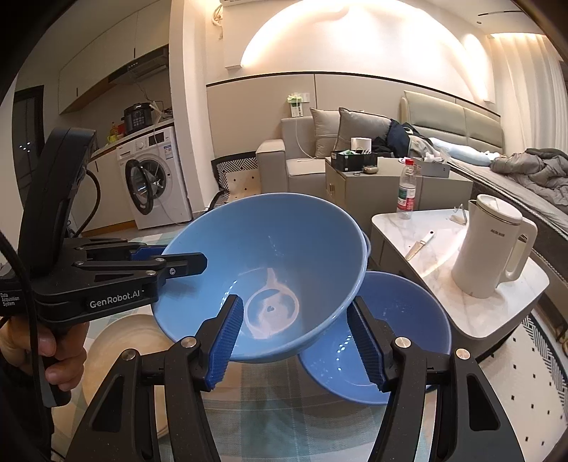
Operator: Check the photo: how much farther is pixel column 160, row 119 than pixel column 204, row 371 (metres)? Roughly is fine.
Robot: 1.3
Operator: How far does the camera sit from pixel column 289, row 158 (metres)? Roughly is fine.
Robot: 1.9
Operator: Let me know the depth of pixel column 423, row 110. I need it in metres. Roughly is fine.
Robot: 1.6
Operator: From the camera, how far is pixel column 409, row 76 (metres)? Roughly is fine.
Robot: 1.5
Operator: Guess how far pixel column 136, row 175 is from the lens. I need it in metres. Roughly is fine.
Robot: 1.4
Operator: Could you estimate how far pixel column 343, row 63 is from the camera (metres)? Roughly is fine.
Robot: 1.5
Operator: Not the pixel distance, the real one: how far is pixel column 136, row 175 from pixel column 160, row 119 (metres)? Roughly is fine.
Robot: 0.5
Operator: Tell me the distance between pixel column 423, row 110 and pixel column 409, row 76. I need it in metres. Roughly is fine.
Robot: 0.4
